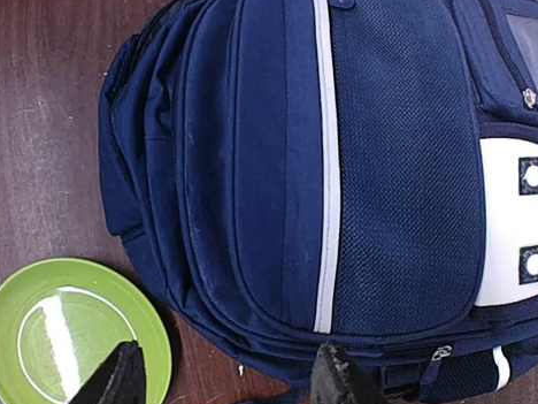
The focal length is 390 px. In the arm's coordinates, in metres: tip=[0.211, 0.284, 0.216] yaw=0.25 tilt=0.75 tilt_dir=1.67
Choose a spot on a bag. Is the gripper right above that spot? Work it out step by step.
Bag: pixel (343, 147)
Going straight down, the gripper lands at: (198, 317)
Offset right in the picture ≈ 0.078 m
Offset up in the picture ≈ 0.091 m
Picture right, in the arm's axes = (cos(yaw), sin(yaw)) = (cos(0.25), sin(0.25)) = (0.969, 0.247)
Picture up, in the arm's axes = (-sin(yaw), cos(yaw)) = (-0.247, 0.969)
Move = offset right × picture right + offset up × picture up = 0.078 × (0.969, 0.247) + 0.091 × (-0.247, 0.969) = (0.053, 0.107) m
New position = tip + move = (0.211, 0.284) + (0.053, 0.107) = (0.264, 0.391) m
Length of the move = √(0.053² + 0.107²) = 0.119 m
Lined up (within 0.02 m)? 0.119 ≥ 0.02, so no
